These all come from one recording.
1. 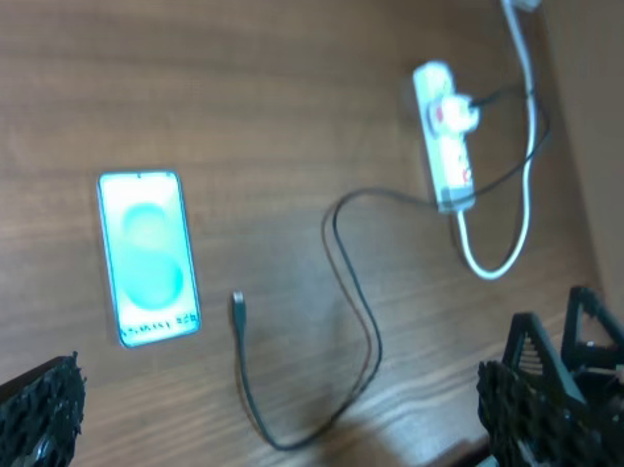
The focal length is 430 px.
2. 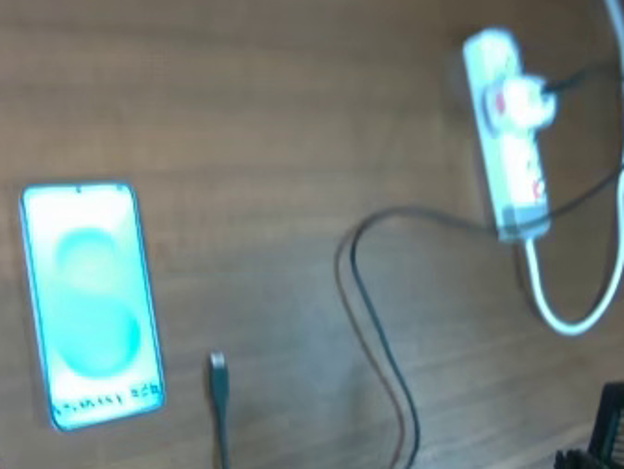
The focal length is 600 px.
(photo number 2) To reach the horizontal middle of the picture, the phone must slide right.
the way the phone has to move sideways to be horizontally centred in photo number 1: right.
